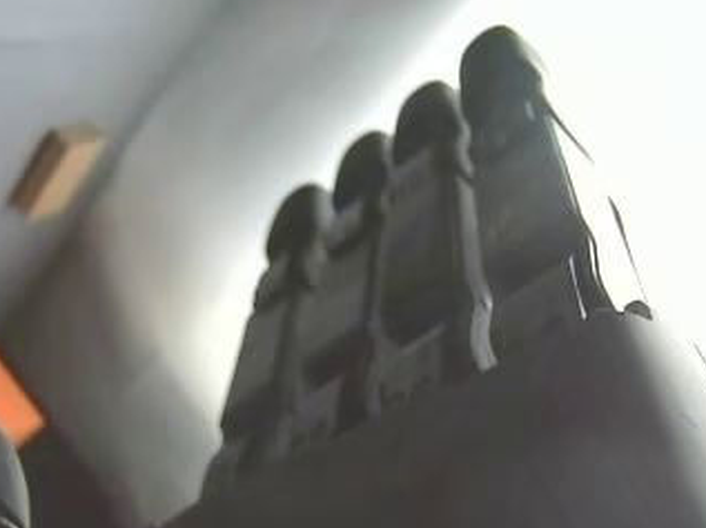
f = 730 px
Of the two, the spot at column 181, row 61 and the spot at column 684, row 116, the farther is the spot at column 181, row 61.
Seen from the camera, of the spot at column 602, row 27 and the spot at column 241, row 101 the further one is the spot at column 241, row 101.
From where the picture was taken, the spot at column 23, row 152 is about 15.3 inches away.
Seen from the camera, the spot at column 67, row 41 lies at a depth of 13.5 inches.
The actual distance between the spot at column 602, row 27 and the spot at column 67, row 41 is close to 10.0 inches.
